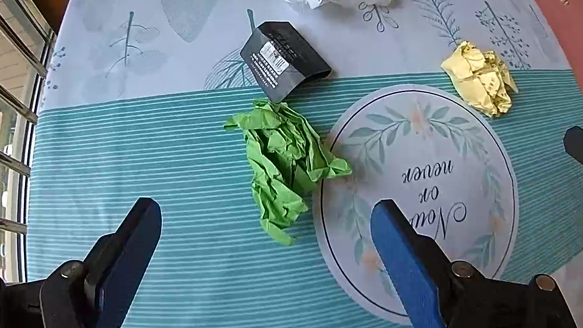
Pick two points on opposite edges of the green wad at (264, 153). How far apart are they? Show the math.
Actual span ≈ 7.3 cm
Opposite edges: (230, 117), (304, 194)
Span in pixels = √((304 − 230)² + (194 − 117)²) = 107 px
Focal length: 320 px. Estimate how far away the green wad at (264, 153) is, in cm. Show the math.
Distance from the camera = focal length × actual span / span in pixels = 320 × 7.3 / 107 = 21.8 cm
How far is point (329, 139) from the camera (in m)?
0.255
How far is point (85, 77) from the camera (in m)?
0.273
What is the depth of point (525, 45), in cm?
31.4
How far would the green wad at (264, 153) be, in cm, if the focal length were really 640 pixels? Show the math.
Distance from the camera = focal length × actual span / span in pixels = 640 × 7.3 / 107 = 43.7 cm
